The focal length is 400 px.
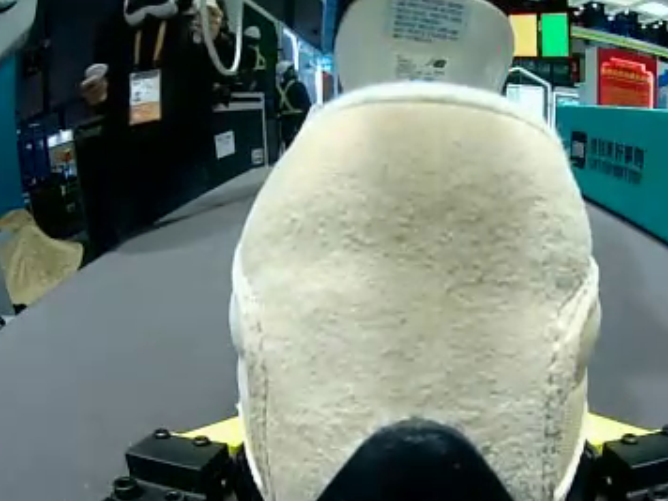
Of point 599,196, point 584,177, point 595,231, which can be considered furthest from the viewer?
point 584,177

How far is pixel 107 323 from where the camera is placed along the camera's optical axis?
25.1cm

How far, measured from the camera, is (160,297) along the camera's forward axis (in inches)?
11.27

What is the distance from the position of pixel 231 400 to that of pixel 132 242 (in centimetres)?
34.1

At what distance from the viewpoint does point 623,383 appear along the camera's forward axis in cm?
14.3

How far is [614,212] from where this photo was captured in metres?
0.417

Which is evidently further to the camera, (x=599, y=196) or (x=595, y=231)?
(x=599, y=196)

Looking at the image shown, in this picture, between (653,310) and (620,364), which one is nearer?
(620,364)

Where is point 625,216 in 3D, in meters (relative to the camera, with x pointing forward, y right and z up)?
(0.383, 0.345, 0.046)

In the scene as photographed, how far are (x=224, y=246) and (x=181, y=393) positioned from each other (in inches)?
8.82

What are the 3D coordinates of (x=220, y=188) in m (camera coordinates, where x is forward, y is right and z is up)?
(0.722, -0.215, 0.115)

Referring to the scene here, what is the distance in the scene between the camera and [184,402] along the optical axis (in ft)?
0.561

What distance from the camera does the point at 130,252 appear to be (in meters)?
0.404

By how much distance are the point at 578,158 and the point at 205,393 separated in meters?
0.578

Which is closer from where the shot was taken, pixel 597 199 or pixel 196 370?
pixel 196 370

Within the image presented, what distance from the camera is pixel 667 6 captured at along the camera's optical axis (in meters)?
4.362

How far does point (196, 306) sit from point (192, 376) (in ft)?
0.273

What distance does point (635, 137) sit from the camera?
1.151 feet

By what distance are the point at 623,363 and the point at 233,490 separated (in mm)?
188

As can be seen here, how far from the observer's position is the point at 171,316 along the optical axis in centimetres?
25.7

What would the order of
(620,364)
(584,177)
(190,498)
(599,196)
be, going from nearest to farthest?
(190,498), (620,364), (599,196), (584,177)

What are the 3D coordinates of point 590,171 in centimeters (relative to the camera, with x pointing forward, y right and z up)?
(47.5, 35.8, 11.9)

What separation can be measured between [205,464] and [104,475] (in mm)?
102
